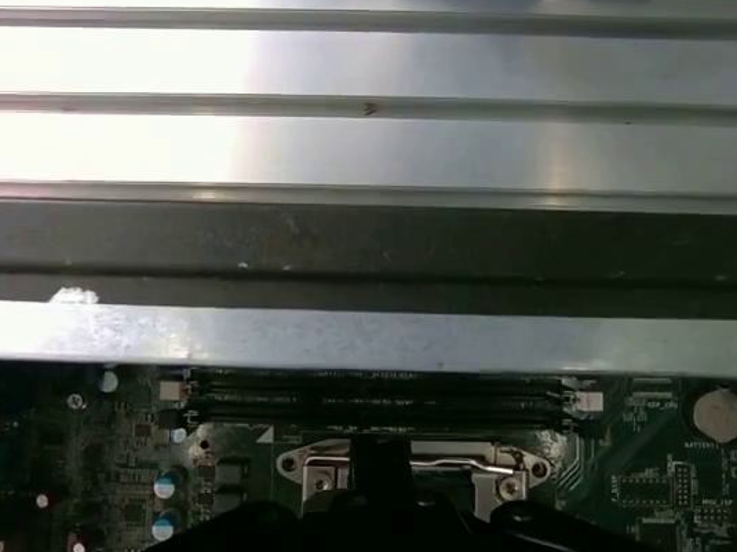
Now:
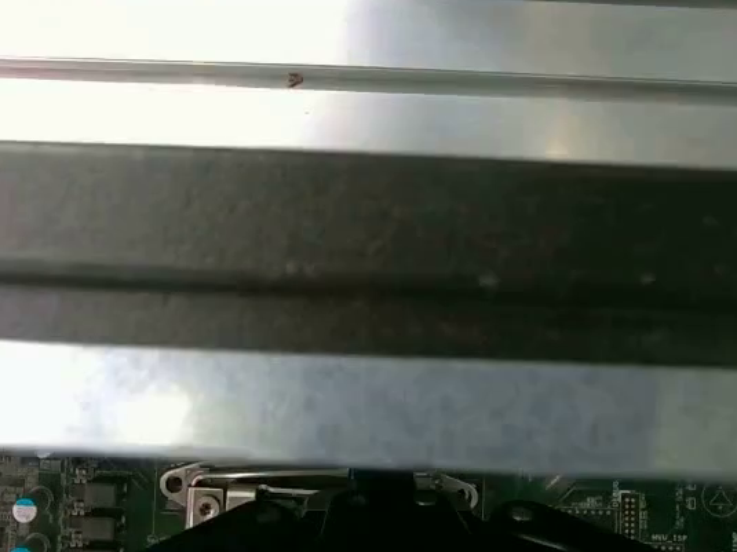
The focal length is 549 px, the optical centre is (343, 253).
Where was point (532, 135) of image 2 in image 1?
[582, 155]
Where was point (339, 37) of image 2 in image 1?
[410, 73]
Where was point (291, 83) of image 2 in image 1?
[367, 112]
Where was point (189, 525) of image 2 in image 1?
[305, 498]
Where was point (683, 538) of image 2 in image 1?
[730, 503]
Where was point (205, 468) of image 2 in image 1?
[315, 450]
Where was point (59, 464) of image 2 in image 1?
[187, 451]
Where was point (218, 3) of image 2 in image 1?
[303, 43]
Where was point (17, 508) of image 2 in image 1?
[157, 487]
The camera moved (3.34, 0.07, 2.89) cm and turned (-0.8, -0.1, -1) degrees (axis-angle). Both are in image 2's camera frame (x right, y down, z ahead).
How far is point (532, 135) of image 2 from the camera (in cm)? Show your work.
In image 1: (582, 155)
Lens distortion: small
Without the rotation = (582, 155) rotated by (0.8, 0.1, 1) degrees = (585, 151)
Shift in x = 585 - 532 = 53 px
Pixels from centre = 585 - 343 = 242 px
Depth = (focal length * move right - pixels from centre * move ahead) / shift = (549 * 3.34 - 242 * 2.89) / 53 = (1833.66 - 699.38) / 53 = 1134.28 / 53 = 21.4 cm
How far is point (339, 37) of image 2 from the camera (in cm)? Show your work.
In image 1: (410, 73)
Lens distortion: small
Without the rotation = (410, 73) rotated by (0.8, 0.1, 1) degrees = (415, 66)
Shift in x = 415 - 339 = 76 px
Pixels from centre = 415 - 343 = 72 px
Depth = (focal length * move right - pixels from centre * move ahead) / shift = (549 * 3.34 - 72 * 2.89) / 76 = (1833.66 - 208.08) / 76 = 1625.58 / 76 = 21.4 cm
